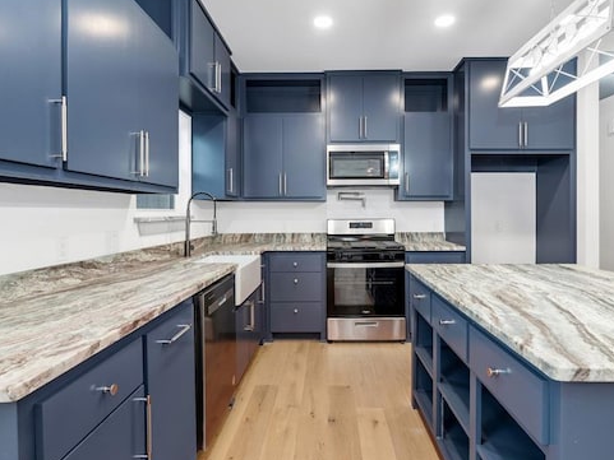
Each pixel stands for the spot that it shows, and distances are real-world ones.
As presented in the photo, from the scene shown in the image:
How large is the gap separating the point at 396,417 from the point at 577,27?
7.10ft

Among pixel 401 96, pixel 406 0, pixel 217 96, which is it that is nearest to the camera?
pixel 406 0

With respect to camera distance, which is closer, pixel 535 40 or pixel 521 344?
pixel 521 344

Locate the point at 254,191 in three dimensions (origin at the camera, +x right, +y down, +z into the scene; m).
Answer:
(-0.53, -0.40, 3.62)

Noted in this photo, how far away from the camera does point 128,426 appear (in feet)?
3.61

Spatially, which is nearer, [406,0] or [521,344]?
[521,344]

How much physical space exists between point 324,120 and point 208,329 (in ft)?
7.98

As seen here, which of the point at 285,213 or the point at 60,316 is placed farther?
the point at 285,213

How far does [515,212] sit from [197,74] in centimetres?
336

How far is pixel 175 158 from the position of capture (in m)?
2.10

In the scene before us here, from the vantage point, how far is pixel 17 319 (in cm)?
112

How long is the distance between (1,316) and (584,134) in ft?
13.6

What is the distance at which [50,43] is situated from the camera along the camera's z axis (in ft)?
3.69

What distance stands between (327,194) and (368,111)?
0.95 meters

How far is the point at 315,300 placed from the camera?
332 cm

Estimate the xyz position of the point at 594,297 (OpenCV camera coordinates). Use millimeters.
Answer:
(1094, 256, 1295)

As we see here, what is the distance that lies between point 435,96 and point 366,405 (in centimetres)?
320

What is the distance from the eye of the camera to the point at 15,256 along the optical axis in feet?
4.76

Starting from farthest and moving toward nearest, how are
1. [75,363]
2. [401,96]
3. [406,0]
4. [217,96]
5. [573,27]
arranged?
[401,96], [217,96], [406,0], [573,27], [75,363]

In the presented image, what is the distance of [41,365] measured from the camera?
764 mm

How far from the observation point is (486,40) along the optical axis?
276 centimetres

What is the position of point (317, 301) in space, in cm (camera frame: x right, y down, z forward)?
(10, 66, 332)

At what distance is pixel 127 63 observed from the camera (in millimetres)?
1536
